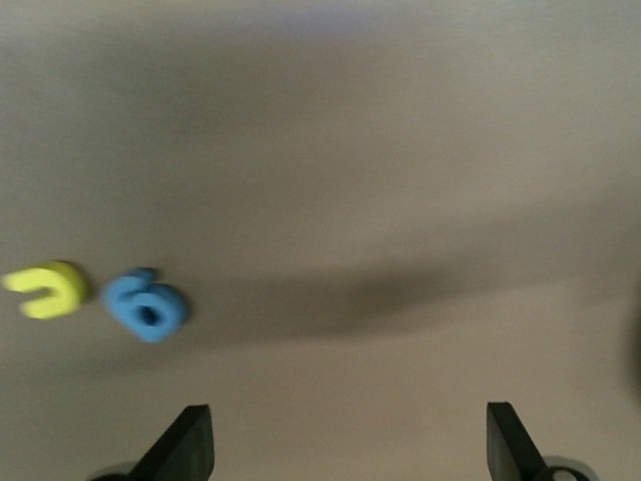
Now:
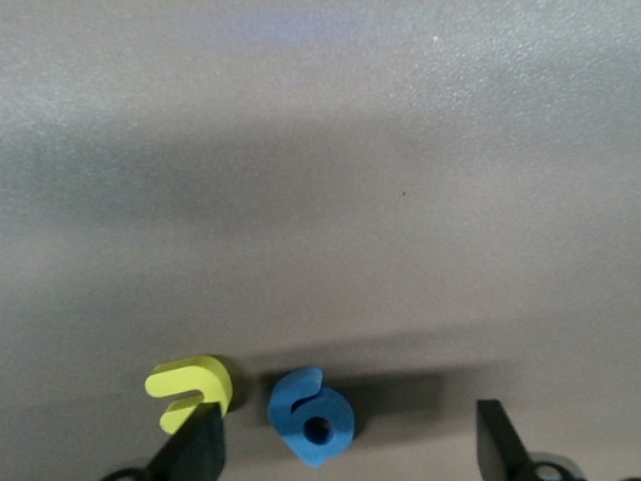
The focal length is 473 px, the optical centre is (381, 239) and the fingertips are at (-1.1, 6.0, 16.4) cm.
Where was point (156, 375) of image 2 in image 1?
[9, 275]
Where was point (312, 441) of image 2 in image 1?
[147, 323]
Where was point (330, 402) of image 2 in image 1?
[158, 295]
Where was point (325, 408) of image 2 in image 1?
[153, 299]
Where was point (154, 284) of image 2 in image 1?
out of view
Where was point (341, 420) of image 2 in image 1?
[169, 309]
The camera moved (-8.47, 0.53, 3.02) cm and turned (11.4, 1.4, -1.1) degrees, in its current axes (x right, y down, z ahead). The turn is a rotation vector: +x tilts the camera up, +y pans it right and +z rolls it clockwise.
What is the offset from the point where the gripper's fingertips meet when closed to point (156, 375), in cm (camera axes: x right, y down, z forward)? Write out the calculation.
Match in image 1: (9, 275)
Lens distortion: small
With the camera's turn undone = (9, 275) rotated by (-11.4, -1.4, 1.1) degrees = (-25, 366)
Disparity in x = -25 − 156 = -181 px
Pixels from centre = -25 − 381 = -406 px
Depth = (focal length × move right − pixels from centre × move ahead) ÷ disparity = (473 × (-8.47) − (-406) × 3.02) ÷ (-181) = (-4006.31 − (-1226.12)) ÷ (-181) = -2780.19 ÷ (-181) = 15.4 cm
Right of the camera = (x − centre x) × depth ÷ focal length = (156 − 381) × 15.4 ÷ 473 = -7.3 cm
Down from the camera = (y − centre y) × depth ÷ focal length = (375 − 239) × 15.4 ÷ 473 = 4.4 cm
Offset = (right, down, depth) − fingertips = (-7.3, 4.4, 15.4) − (-1.1, 6.0, 16.4) = (-6.2, -1.6, -1.0) cm
Would closing now pinch that exact spot? no
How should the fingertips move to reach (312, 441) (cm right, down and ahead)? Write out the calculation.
Match in image 1: (147, 323)
Lens distortion: small
With the camera's turn undone = (147, 323) rotated by (-11.4, -1.4, 1.1) degrees = (116, 422)
Disparity in x = 116 − 312 = -196 px
Pixels from centre = 116 − 381 = -265 px
Depth = (focal length × move right − pixels from centre × move ahead) ÷ disparity = (473 × (-8.47) − (-265) × 3.02) ÷ (-196) = (-4006.31 − (-800.3)) ÷ (-196) = -3206.01 ÷ (-196) = 16.4 cm
Right of the camera = (x − centre x) × depth ÷ focal length = (312 − 381) × 16.4 ÷ 473 = -2.4 cm
Down from the camera = (y − centre y) × depth ÷ focal length = (441 − 239) × 16.4 ÷ 473 = 7.0 cm
Offset = (right, down, depth) − fingertips = (-2.4, 7.0, 16.4) − (-1.1, 6.0, 16.4) = (-1.3, 1.0, 0.0) cm
Would closing now pinch that exact spot? maybe
